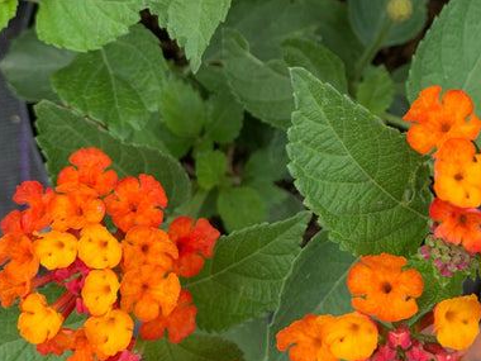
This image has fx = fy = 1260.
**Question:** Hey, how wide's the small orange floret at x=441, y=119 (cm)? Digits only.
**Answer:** 1.2

